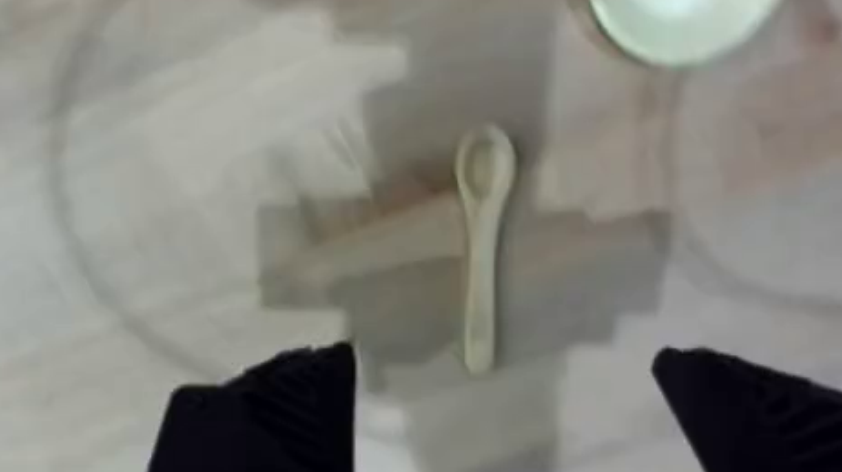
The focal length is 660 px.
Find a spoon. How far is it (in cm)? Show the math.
Location: (485, 157)
Edge pixels: (486, 126), (486, 370)
Span in pixels = 370 - 126 = 244 px
Actual span ≈ 11.4 cm
Depth = focal length × actual span / span in pixels = 660 × 11.4 / 244 = 30.8 cm
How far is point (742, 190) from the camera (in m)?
0.295
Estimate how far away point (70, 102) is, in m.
0.279
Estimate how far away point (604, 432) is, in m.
0.336
